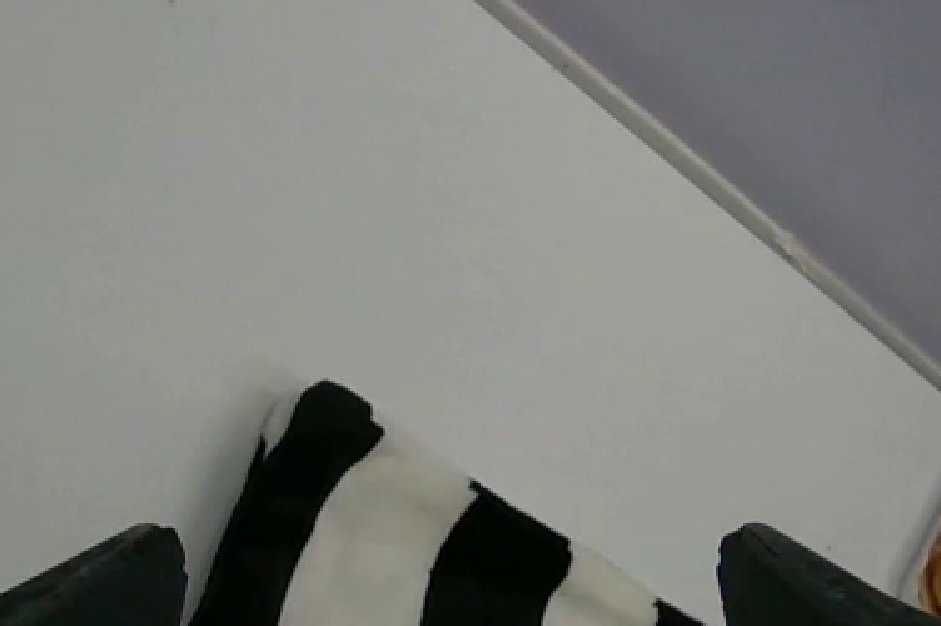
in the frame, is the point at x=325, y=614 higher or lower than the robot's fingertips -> lower
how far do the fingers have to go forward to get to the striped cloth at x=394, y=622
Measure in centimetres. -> 9.6 centimetres
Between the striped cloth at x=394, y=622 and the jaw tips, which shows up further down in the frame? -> the striped cloth at x=394, y=622
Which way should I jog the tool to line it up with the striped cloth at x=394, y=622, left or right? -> left
